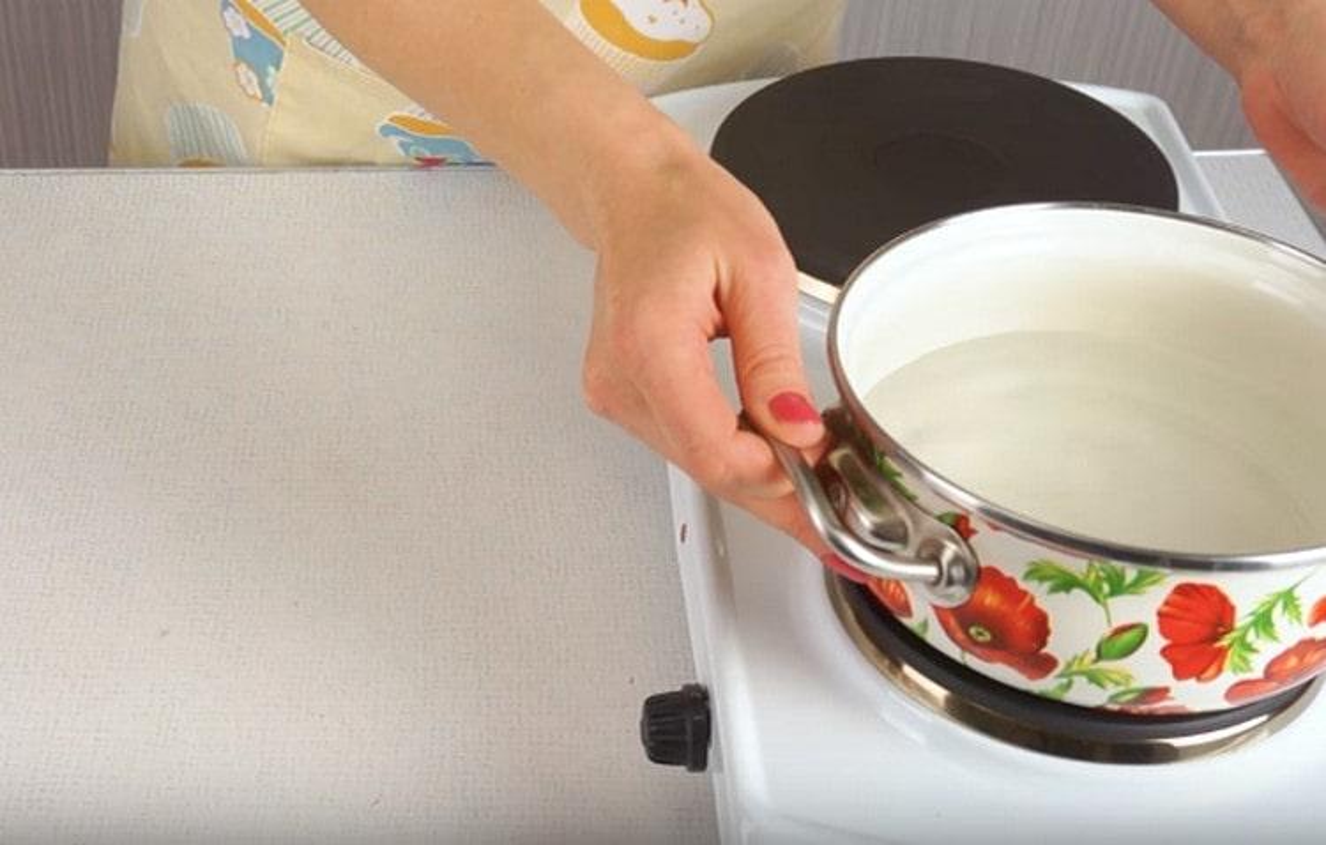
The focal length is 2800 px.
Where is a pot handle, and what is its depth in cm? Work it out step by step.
Position in the image: (877, 524)
Opposite edges: (762, 435), (971, 591)
Size in pixels = sqrt((971 - 762)^2 + (591 - 435)^2) = 261 px
Actual size: about 8.0 cm
Distance from the camera = focal length * actual size / size in pixels = 2800 * 8.0 / 261 = 85.8 cm
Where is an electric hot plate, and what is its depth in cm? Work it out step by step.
Position in the image: (927, 151)
Opposite edges: (715, 158), (1153, 144)
Size in pixels = sqrt((1153 - 715)^2 + (158 - 144)^2) = 438 px
Actual size: about 18.1 cm
Distance from the camera = focal length * actual size / size in pixels = 2800 * 18.1 / 438 = 115.7 cm
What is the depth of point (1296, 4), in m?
1.10
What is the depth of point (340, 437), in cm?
110.0
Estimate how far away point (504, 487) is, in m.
1.08
